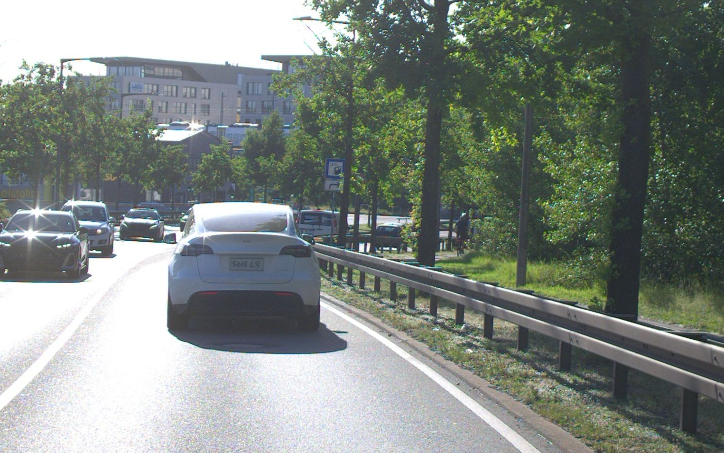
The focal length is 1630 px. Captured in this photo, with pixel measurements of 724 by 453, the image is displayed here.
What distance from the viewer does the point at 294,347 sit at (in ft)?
58.9

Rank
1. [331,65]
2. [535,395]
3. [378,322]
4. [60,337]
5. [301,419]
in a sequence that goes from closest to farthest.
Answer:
[301,419]
[535,395]
[60,337]
[378,322]
[331,65]

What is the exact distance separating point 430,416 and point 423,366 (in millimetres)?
3797

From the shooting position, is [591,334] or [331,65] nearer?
[591,334]

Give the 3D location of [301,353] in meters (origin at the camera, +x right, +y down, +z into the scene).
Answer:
(-0.64, 1.34, 17.31)

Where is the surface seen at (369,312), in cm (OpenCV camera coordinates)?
(11, 127, 2427)

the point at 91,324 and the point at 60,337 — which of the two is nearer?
the point at 60,337

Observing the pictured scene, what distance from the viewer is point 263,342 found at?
1871cm

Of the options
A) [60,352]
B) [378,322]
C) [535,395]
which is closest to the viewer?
[535,395]

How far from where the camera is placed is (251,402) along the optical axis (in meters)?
12.8

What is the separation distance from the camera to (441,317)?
22.0 m

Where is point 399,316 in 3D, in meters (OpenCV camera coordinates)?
(0.51, 1.23, 22.17)

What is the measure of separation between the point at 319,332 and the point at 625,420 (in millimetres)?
9073

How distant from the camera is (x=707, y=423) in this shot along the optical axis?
10.8 meters

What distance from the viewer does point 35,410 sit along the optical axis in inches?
479

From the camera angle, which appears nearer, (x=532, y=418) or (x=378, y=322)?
(x=532, y=418)

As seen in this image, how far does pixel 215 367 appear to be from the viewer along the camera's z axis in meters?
15.5

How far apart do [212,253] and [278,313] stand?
1.04 metres

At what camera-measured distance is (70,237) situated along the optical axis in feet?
115

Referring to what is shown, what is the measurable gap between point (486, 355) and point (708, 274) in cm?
1499

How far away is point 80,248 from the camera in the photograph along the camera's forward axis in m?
34.9

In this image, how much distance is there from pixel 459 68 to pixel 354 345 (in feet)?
29.9

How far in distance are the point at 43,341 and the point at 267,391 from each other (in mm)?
5518
